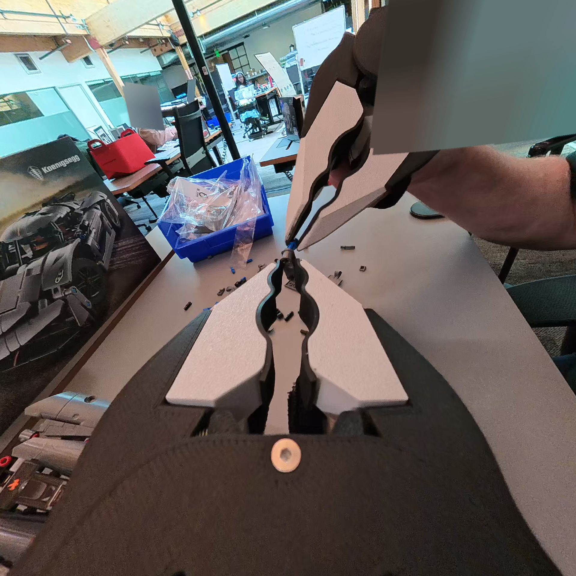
[INFO] lens-to-spot at <54, 391> distance: 13.8 inches
[INFO] distance camera to the spot at <371, 210>: 19.0 inches
[INFO] measured depth of the spot at <500, 291>: 10.9 inches
[INFO] the spot at <128, 552> camera depth: 1.5 inches
